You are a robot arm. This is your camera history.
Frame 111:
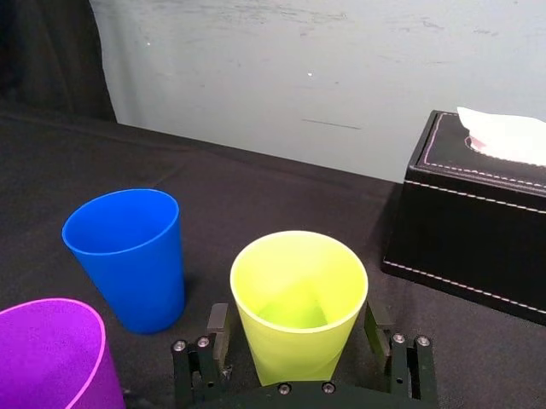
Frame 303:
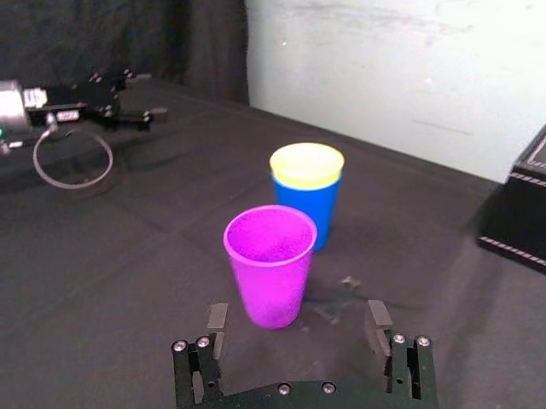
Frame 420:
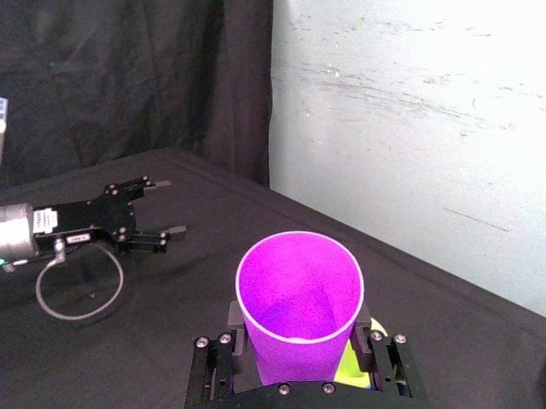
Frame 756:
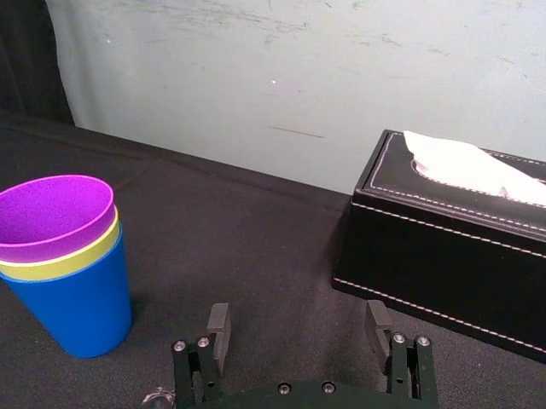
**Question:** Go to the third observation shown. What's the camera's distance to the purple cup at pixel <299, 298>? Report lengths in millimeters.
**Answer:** roughly 194 millimetres

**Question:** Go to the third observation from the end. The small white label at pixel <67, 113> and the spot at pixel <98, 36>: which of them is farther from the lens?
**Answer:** the spot at pixel <98, 36>

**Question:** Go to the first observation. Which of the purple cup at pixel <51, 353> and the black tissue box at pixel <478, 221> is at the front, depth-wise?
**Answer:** the purple cup

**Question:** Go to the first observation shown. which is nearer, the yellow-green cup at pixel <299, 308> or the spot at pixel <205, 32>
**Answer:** the yellow-green cup at pixel <299, 308>

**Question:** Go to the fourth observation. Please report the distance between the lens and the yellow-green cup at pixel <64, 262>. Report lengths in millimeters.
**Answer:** roughly 159 millimetres

